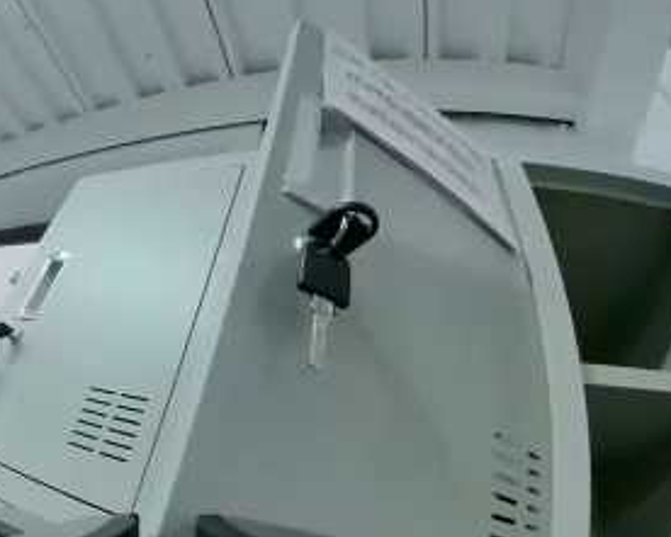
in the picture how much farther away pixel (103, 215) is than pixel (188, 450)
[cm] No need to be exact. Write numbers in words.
thirty-two centimetres

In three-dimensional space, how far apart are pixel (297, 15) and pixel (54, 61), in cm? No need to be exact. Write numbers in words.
one hundred three centimetres

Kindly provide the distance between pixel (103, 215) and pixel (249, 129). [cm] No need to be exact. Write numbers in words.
one hundred two centimetres

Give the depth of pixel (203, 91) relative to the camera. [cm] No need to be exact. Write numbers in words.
one hundred forty centimetres

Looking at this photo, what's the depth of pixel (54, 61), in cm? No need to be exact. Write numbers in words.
one hundred twenty-one centimetres

